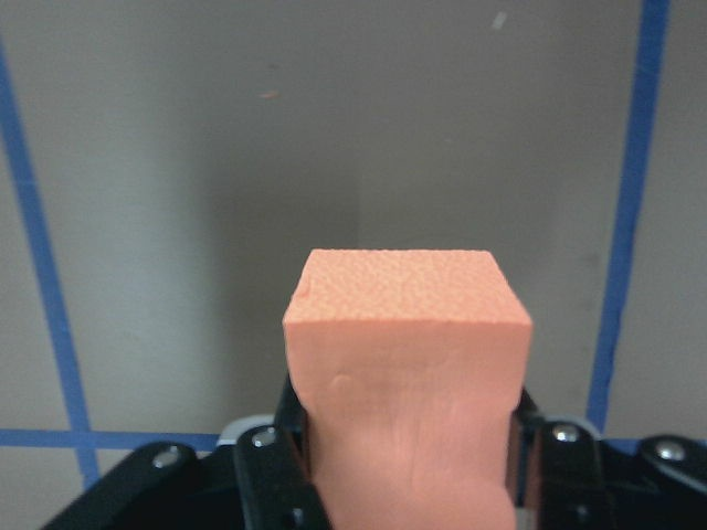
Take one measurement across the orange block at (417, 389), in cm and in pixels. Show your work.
Actual size ≈ 5.3 cm
Opposite edges: (295, 389), (520, 389)
Apparent size = 520 - 295 = 225 px
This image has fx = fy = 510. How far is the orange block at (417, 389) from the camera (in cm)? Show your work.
Depth = focal length * actual size / apparent size = 510 * 5.3 / 225 = 12.0 cm
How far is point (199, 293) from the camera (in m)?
0.215
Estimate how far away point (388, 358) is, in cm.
11.8
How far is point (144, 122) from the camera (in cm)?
19.6
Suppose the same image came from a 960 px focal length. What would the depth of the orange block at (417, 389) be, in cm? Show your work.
Depth = focal length * actual size / apparent size = 960 * 5.3 / 225 = 22.6 cm
